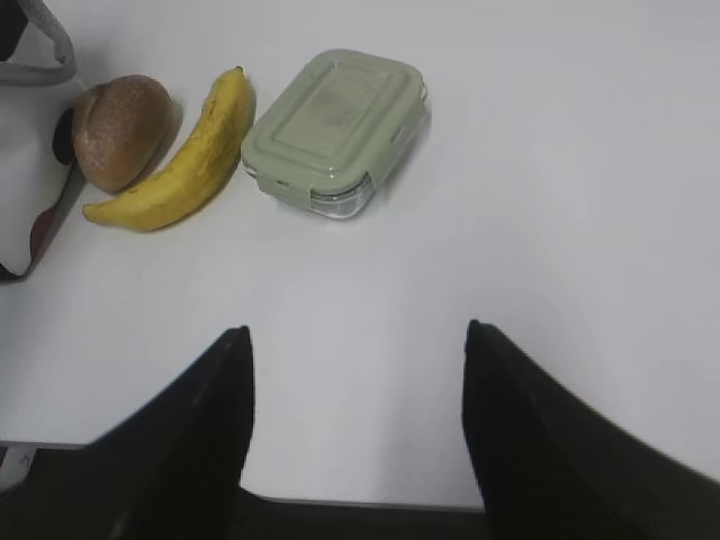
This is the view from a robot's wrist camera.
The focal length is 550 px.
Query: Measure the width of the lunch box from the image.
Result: About 10.8 cm across.
